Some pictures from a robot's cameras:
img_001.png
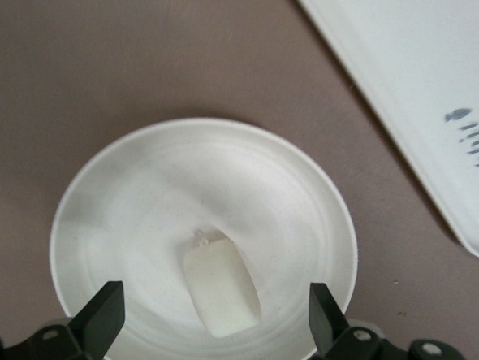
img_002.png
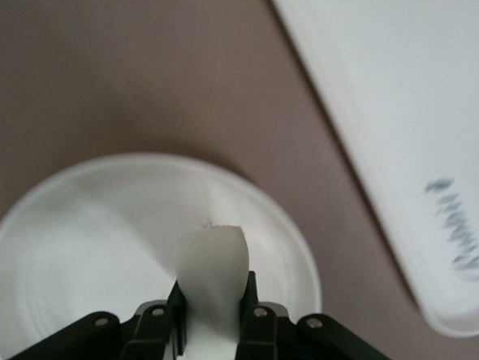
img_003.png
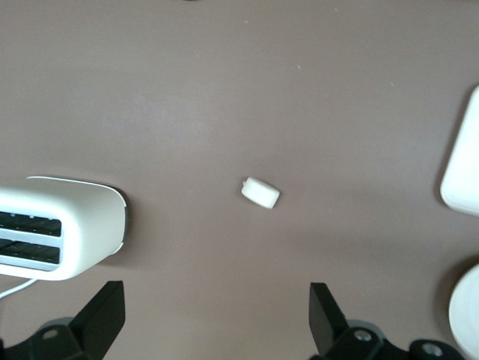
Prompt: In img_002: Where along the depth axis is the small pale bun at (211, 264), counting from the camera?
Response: 129 mm

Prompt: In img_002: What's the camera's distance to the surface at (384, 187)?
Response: 193 mm

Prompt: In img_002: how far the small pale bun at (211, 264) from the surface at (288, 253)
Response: 74 mm

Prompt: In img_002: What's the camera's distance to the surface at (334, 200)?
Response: 195 mm

